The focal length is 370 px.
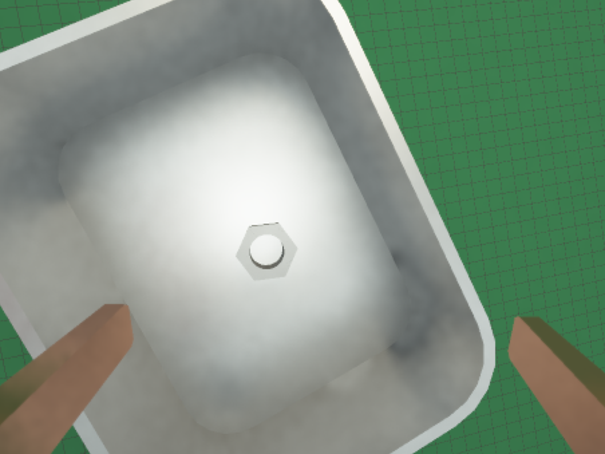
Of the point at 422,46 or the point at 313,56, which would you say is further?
the point at 422,46

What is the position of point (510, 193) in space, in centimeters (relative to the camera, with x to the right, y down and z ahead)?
(15.0, -2.4, 25.7)

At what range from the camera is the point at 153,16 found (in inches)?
5.84

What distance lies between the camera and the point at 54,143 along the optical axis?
0.208 meters

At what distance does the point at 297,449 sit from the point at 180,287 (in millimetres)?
113

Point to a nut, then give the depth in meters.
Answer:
(267, 271), 0.219 meters

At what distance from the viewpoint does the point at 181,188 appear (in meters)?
0.227

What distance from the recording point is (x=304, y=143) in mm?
234

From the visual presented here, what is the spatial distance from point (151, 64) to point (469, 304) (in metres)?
0.193

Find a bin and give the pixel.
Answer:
(165, 205)

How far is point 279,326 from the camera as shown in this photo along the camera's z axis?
239 mm

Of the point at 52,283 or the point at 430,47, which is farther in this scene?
the point at 430,47

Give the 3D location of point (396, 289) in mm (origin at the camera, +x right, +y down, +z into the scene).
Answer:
(64, 42, 247)

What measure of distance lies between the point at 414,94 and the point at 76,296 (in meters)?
0.231

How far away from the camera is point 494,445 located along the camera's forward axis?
266 mm

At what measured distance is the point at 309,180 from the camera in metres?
0.236

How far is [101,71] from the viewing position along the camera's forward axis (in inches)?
6.69

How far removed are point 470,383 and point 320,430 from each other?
0.085 meters

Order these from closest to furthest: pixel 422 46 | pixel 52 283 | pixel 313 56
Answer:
pixel 52 283 → pixel 313 56 → pixel 422 46
